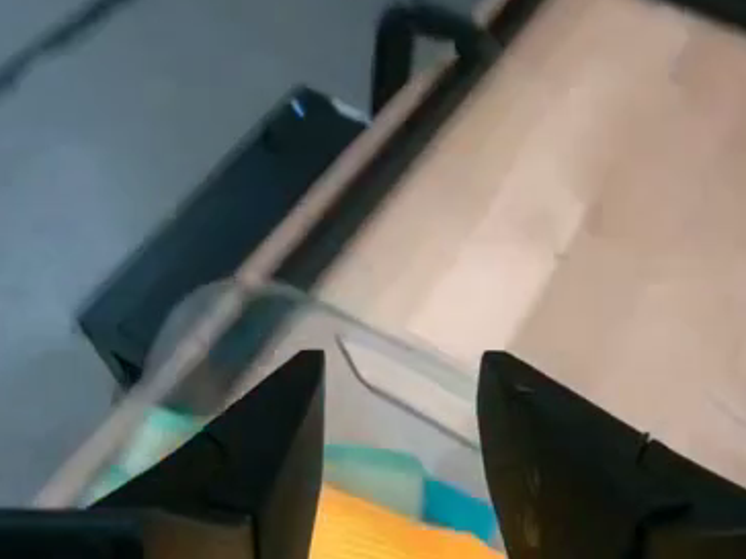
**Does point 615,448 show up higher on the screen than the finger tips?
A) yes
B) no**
B)

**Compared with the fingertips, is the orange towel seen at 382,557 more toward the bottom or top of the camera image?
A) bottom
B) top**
A)

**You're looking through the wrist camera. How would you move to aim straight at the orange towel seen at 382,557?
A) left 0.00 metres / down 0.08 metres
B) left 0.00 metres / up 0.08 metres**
A)

